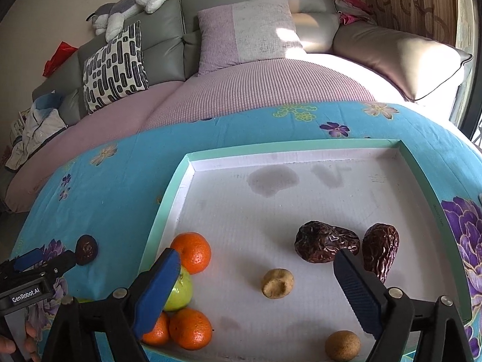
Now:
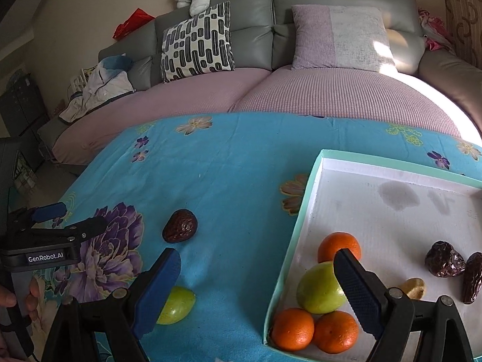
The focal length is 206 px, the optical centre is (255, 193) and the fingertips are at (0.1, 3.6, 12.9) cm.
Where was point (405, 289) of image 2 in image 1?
[261, 283]
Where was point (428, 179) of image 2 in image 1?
[310, 154]
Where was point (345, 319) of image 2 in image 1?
[187, 316]
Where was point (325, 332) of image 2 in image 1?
[173, 328]
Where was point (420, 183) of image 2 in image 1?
[301, 159]
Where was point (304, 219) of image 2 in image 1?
[166, 225]
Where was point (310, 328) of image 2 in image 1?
[164, 326]
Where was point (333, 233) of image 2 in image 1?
[178, 235]
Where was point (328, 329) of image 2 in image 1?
[174, 326]
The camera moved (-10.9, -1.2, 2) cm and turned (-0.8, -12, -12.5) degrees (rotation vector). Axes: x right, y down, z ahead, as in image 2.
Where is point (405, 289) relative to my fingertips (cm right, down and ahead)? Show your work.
Same point in image 1: (261, 283)
Lens distortion: too large to triangulate
Depth ~ 13.0 cm
Right of the camera ~ 13.1 cm
Down from the camera ~ 8.3 cm
From the fingertips = (right, down, depth) - fingertips = (13.1, 8.3, 13.0) - (0.1, 3.6, 12.9) = (13.0, 4.7, 0.1) cm
Would closing now pinch that exact spot? no
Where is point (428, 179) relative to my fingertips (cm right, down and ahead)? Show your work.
Same point in image 1: (310, 154)
Lens distortion: too large to triangulate
Depth ~ 20.8 cm
Right of the camera ~ 23.6 cm
Down from the camera ~ -2.0 cm
From the fingertips = (right, down, depth) - fingertips = (23.6, -2.0, 20.8) - (0.1, 3.6, 12.9) = (23.5, -5.6, 7.9) cm
Would closing now pinch that exact spot? no
